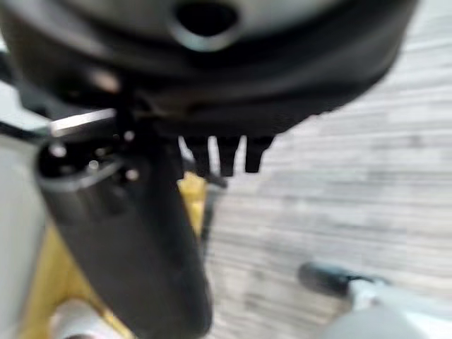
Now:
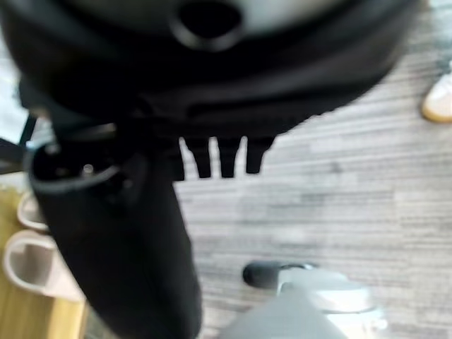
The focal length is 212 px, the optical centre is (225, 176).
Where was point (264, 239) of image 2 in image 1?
[320, 216]
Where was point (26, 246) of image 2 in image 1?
hidden
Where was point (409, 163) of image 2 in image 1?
out of view
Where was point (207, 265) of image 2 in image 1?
[256, 236]
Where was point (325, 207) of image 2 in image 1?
[398, 188]
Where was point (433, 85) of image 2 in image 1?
out of view
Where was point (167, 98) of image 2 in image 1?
on the gripper
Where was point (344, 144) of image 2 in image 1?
[431, 114]
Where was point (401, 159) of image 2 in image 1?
out of view
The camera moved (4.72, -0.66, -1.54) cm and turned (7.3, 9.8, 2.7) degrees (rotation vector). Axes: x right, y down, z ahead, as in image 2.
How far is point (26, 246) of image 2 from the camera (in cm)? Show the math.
Same point in image 1: hidden, so can't triangulate
Depth ≈ 39.0 cm
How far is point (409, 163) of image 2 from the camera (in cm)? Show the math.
Same point in image 1: out of view, so can't triangulate
Depth ≈ 50.2 cm
